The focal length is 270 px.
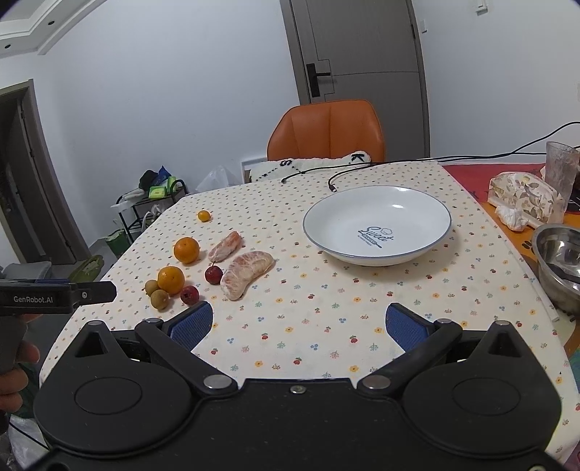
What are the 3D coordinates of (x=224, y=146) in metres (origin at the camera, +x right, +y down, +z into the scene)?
(-0.535, -0.678, 1.847)

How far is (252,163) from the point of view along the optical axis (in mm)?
1872

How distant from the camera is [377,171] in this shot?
2.061 feet

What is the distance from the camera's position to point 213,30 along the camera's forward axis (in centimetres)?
138.8

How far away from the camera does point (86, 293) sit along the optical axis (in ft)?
0.56

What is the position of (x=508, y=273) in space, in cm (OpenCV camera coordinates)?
(25.4, 4.2, 25.4)

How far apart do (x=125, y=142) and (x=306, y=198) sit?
207.7 cm

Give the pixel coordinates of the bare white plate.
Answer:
(377, 250)

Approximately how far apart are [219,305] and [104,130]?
2377mm

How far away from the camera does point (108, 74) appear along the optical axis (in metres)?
1.50

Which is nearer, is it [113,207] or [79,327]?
[79,327]

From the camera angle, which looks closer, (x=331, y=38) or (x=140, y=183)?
(x=331, y=38)

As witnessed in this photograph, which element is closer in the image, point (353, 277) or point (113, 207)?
point (353, 277)

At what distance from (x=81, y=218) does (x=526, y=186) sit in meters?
3.21

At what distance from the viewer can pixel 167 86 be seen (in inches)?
63.19

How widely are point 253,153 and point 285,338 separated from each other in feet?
5.88

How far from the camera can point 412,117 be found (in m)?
1.64

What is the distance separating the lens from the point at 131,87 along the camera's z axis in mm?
1586
